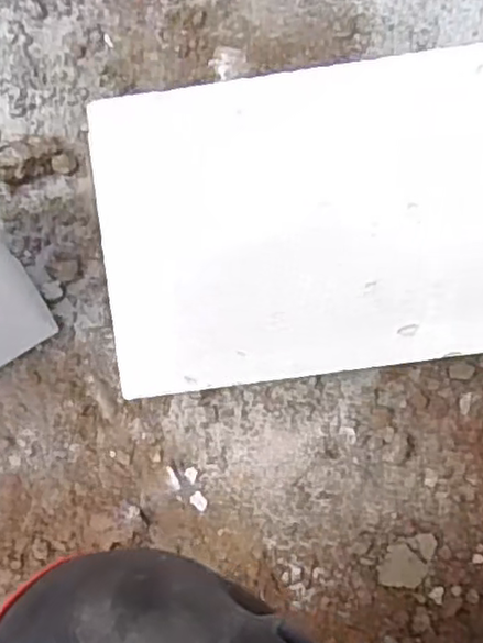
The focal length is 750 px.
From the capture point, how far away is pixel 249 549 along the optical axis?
0.574 m

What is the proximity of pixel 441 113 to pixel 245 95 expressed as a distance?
0.411 ft

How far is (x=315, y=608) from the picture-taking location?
0.570 metres

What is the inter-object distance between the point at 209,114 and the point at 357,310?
0.157 meters

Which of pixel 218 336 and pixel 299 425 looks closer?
pixel 218 336

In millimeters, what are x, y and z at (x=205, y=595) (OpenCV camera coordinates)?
(-11, 84, 225)

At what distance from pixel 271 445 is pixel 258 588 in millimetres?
110

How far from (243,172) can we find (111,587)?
322 millimetres

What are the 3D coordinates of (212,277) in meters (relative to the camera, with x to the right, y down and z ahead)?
(-0.019, -0.028, 0.489)

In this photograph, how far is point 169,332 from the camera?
487mm

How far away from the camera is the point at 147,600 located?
21.6 cm

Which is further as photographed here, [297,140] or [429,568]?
[429,568]

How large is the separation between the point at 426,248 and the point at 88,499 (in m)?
0.317

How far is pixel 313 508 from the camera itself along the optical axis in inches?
22.77

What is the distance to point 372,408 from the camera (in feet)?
1.928

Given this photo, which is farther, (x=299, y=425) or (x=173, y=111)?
(x=299, y=425)

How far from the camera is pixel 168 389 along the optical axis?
1.589ft

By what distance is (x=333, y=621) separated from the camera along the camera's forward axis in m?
0.571

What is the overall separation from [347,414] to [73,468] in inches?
8.64

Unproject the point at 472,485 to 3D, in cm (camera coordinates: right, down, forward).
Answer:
(17.9, 12.8, 58.0)

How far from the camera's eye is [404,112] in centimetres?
48.5
